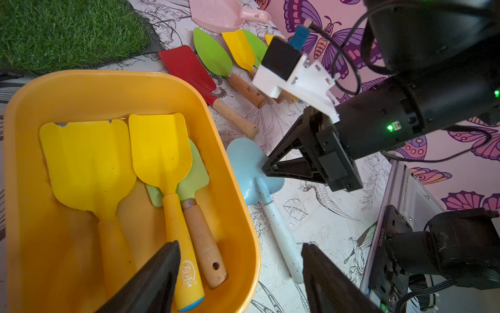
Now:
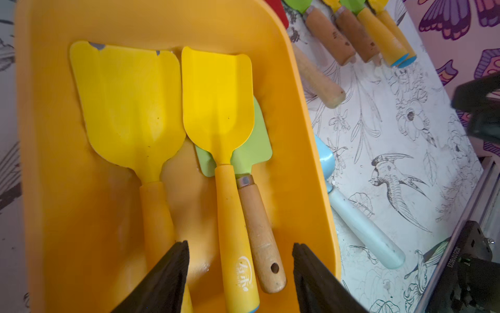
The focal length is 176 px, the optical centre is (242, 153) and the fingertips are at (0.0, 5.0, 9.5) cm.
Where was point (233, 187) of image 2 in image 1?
[177, 210]
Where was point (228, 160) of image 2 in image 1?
[173, 190]
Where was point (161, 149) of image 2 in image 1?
[115, 192]
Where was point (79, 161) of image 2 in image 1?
[46, 210]
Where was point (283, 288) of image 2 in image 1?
[224, 281]
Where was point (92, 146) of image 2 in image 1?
[56, 197]
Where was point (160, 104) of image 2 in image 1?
[114, 157]
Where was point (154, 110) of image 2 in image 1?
[108, 163]
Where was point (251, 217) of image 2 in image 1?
[194, 230]
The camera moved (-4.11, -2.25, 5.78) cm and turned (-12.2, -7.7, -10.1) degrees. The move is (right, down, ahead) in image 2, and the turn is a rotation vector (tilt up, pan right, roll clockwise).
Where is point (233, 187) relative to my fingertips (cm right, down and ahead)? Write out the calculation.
Same point in image 1: (177, 210)
Lens distortion: small
With the camera's turn undone = (177, 210) rotated by (12.2, 7.7, 10.1) degrees = (200, 160)
Shift in x = 200 - 233 = -33 px
Pixels from centre = 200 - 242 = -42 px
Depth = (focal length · move right - pixels from centre · move ahead) / shift = (176 · (-4.11) - (-42) · 5.78) / (-33) = (-723.36 - (-242.76)) / (-33) = -480.6 / (-33) = 14.6 cm
Right of the camera ≈ -0.7 cm
Down from the camera ≈ 2.6 cm
From the fingertips = (right, down, depth) - fingertips = (-0.7, 2.6, 14.6) - (0.0, 5.0, 9.5) = (-0.7, -2.4, 5.1) cm
Would the fingertips close on that exact spot? no
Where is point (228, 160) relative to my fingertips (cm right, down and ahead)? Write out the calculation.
Same point in image 1: (173, 190)
Lens distortion: small
With the camera's turn undone = (173, 190) rotated by (12.2, 7.7, 10.1) degrees = (198, 142)
Shift in x = 198 - 228 = -30 px
Pixels from centre = 198 - 242 = -44 px
Depth = (focal length · move right - pixels from centre · move ahead) / shift = (176 · (-4.11) - (-44) · 5.78) / (-30) = (-723.36 - (-254.32)) / (-30) = -469.04 / (-30) = 15.6 cm
Right of the camera = (x - centre x) · depth / focal length = (228 - 242) · 15.6 / 176 = -1.2 cm
Down from the camera = (y - centre y) · depth / focal length = (160 - 153) · 15.6 / 176 = 0.6 cm
From the fingertips = (right, down, depth) - fingertips = (-1.2, 0.6, 15.6) - (0.0, 5.0, 9.5) = (-1.2, -4.4, 6.1) cm
Would the fingertips close on that exact spot? no
